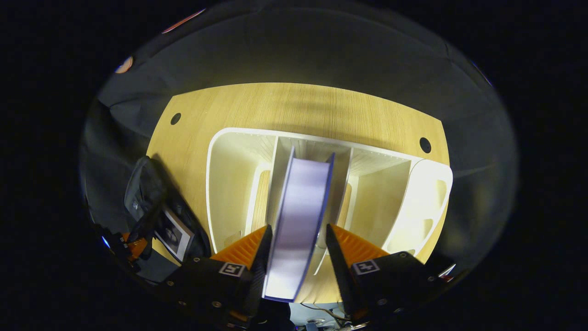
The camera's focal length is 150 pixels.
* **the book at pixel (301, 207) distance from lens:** 0.094 m
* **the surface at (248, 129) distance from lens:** 0.150 m
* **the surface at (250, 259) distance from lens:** 0.081 m
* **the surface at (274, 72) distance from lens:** 0.304 m
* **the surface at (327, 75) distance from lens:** 0.289 m
